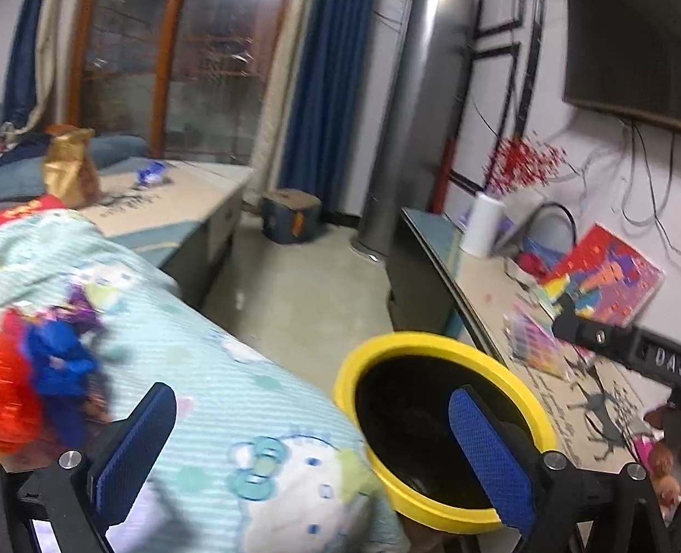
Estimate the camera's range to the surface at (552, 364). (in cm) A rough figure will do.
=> 55 centimetres
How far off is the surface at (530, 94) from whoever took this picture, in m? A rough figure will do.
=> 1.07 metres
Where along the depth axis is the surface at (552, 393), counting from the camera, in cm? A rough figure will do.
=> 49 centimetres
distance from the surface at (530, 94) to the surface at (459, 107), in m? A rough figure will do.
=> 0.67 metres
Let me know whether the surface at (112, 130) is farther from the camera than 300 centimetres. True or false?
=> false
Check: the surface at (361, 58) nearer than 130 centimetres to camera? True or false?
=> false
